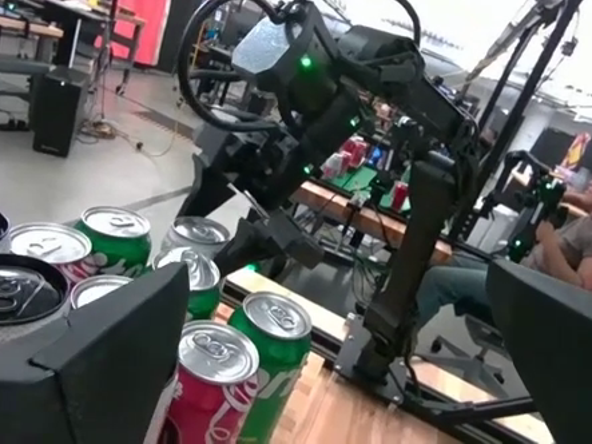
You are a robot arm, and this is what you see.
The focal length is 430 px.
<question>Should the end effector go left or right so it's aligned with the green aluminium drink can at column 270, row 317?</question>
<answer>left</answer>
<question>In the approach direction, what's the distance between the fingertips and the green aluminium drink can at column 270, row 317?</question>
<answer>17.1 centimeters</answer>
